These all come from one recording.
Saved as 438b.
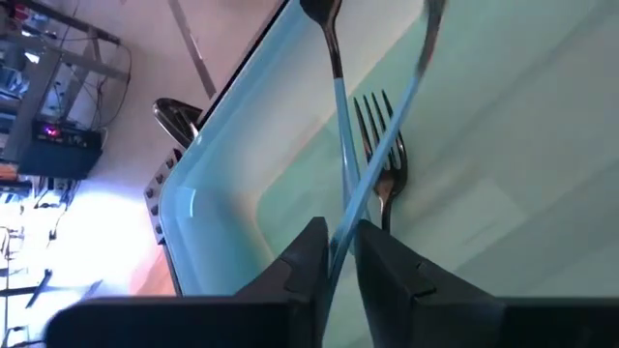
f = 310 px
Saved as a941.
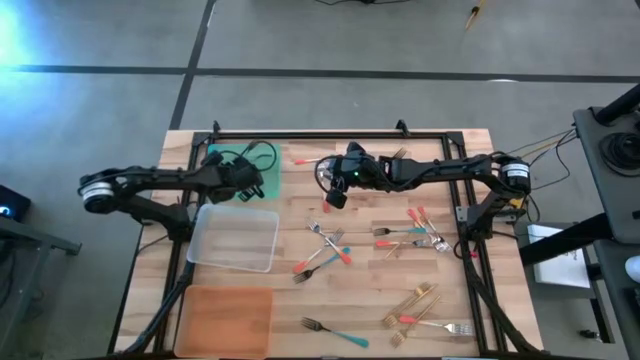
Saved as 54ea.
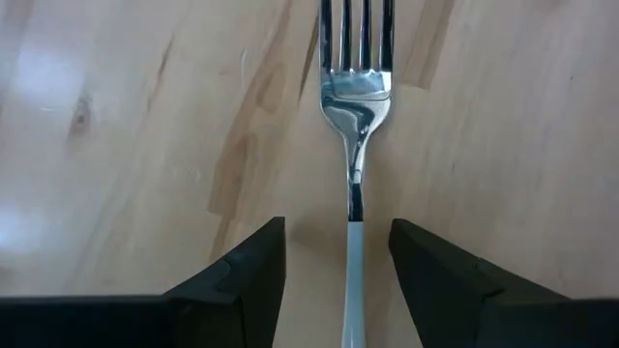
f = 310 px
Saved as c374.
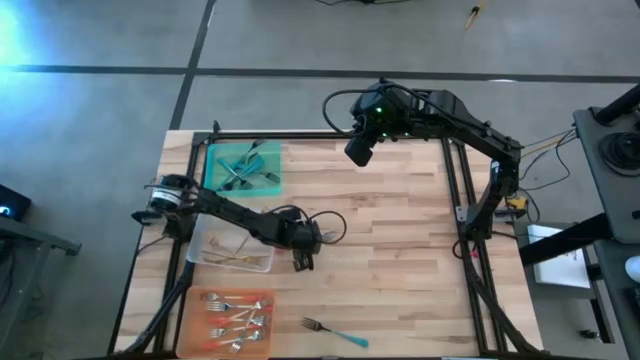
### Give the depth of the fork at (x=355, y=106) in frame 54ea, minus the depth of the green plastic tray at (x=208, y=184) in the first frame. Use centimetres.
-9.5 cm

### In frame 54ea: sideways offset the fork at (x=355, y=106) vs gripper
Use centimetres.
right 0.4 cm

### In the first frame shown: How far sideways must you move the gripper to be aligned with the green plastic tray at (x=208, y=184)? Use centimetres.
left 7.7 cm

